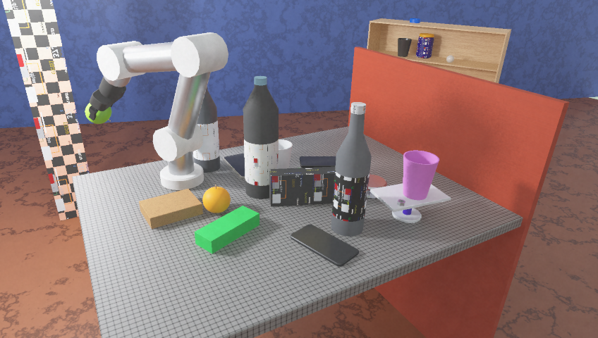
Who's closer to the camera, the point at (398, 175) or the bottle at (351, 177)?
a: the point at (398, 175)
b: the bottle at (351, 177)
b

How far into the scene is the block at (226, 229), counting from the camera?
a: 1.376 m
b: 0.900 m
b

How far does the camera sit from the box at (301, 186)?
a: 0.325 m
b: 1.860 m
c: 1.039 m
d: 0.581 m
c

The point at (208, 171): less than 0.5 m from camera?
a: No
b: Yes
a

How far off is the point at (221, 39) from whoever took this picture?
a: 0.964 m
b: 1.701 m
a

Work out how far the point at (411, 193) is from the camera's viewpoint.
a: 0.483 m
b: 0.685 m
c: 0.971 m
c

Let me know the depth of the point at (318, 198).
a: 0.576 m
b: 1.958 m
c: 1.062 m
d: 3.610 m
c

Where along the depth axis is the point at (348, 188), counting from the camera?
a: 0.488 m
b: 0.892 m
b

